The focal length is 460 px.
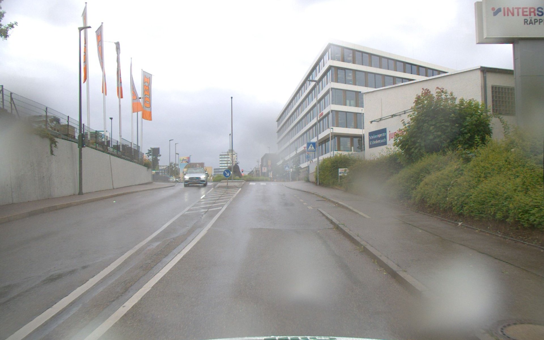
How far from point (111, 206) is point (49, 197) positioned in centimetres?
352

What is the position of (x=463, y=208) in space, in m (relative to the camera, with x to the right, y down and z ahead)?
(4.54, 0.96, 11.08)

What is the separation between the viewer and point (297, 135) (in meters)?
36.8

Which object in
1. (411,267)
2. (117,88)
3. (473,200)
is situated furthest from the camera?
(117,88)

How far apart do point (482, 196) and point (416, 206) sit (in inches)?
162

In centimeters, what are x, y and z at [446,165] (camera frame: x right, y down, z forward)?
(537, -6, 1445)

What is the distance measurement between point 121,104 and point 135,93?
17.6 feet

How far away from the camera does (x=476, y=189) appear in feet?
34.9

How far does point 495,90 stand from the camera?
70.4 feet

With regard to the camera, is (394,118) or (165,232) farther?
(394,118)

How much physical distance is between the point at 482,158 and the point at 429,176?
111 inches

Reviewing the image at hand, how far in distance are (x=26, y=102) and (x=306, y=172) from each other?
2232 centimetres

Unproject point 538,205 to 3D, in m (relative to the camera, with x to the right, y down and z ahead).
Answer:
(4.67, 0.66, 8.16)

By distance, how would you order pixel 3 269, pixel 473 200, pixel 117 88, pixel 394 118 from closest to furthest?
pixel 3 269, pixel 473 200, pixel 394 118, pixel 117 88

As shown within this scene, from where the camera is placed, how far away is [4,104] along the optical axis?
55.7 feet

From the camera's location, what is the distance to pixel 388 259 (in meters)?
7.27

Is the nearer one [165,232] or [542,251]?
[542,251]

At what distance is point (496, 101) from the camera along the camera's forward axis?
70.2 feet

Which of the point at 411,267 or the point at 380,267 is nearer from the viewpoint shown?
the point at 411,267

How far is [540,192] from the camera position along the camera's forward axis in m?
8.33

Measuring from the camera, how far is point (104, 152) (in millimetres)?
29893

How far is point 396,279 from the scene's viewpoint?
6.46 meters

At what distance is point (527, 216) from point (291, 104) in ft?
95.0
